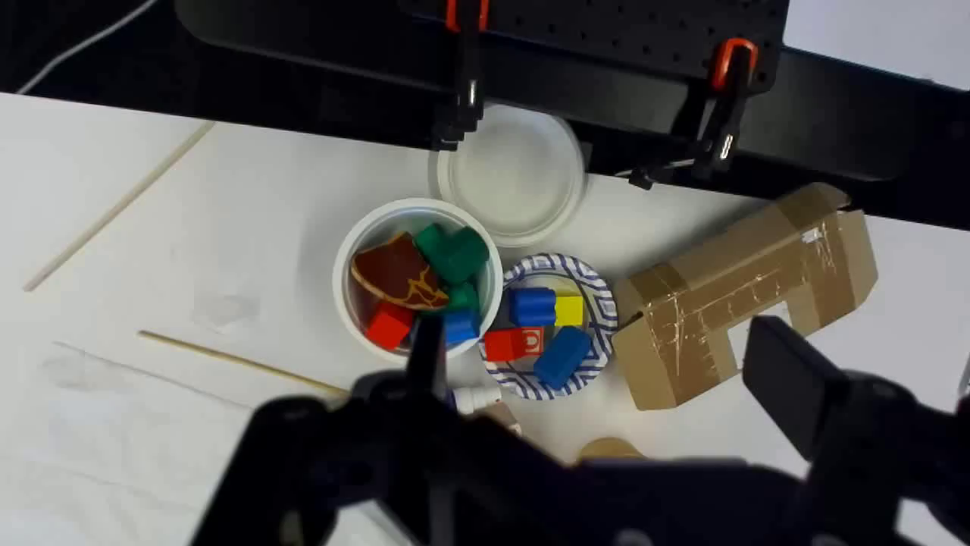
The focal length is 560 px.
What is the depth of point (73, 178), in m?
0.496
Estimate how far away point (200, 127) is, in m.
0.512
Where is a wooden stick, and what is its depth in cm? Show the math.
Pixel: (200, 133)
Edges: (26, 291), (213, 121)
Size in the image = √((213 − 26)² + (291 − 121)²) = 253 px
Real size ≈ 22.5 cm
Depth = focal length × real size ÷ size in the image = 560 × 22.5 ÷ 253 = 49.8 cm
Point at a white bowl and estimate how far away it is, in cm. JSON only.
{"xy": [405, 214], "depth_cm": 51.3}
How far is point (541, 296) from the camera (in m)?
0.562
